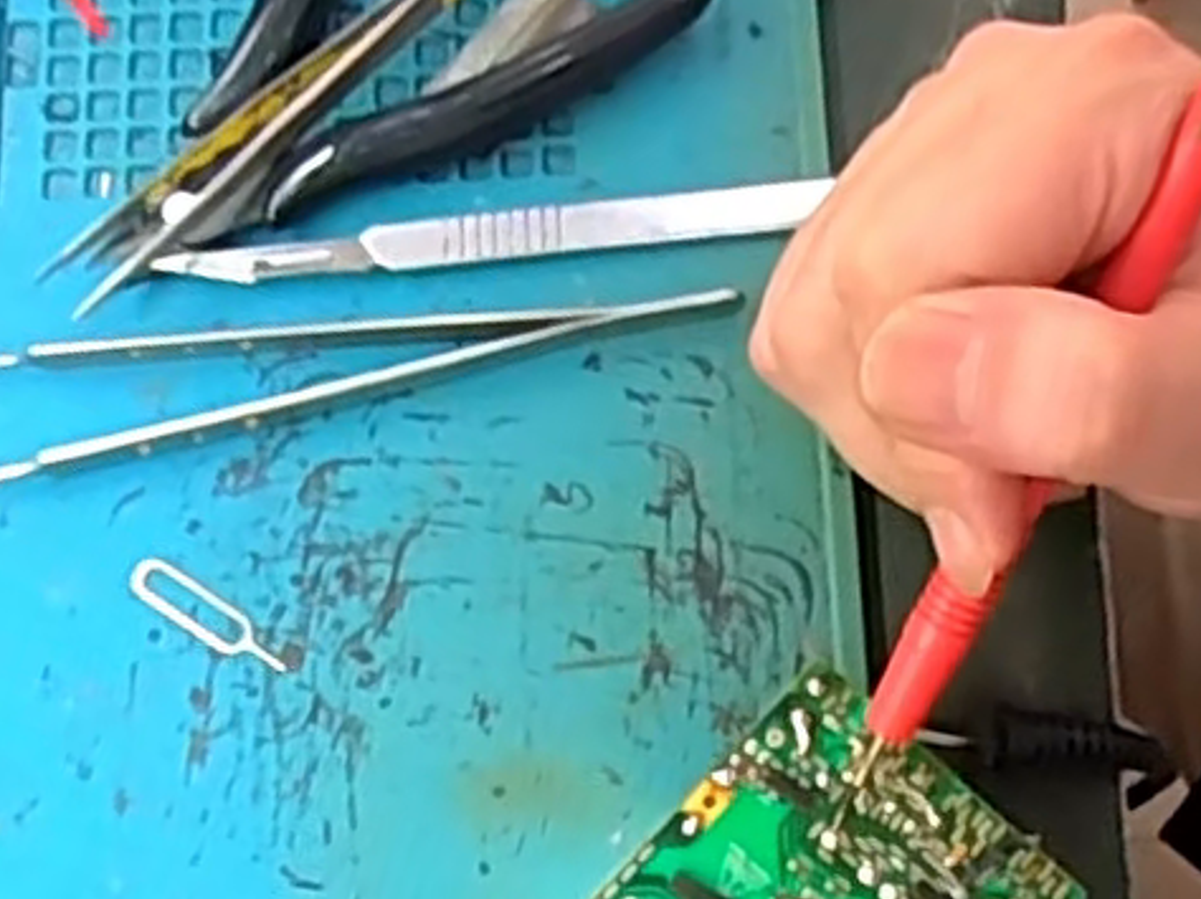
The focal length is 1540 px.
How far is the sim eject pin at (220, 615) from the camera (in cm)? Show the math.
Endpoints: (131, 569), (287, 673)
Actual size ≈ 3.4 cm
Apparent size = √((287 − 131)² + (673 − 569)²) = 187 px
Distance from the camera = focal length × actual size / apparent size = 1540 × 3.4 / 187 = 28.0 cm
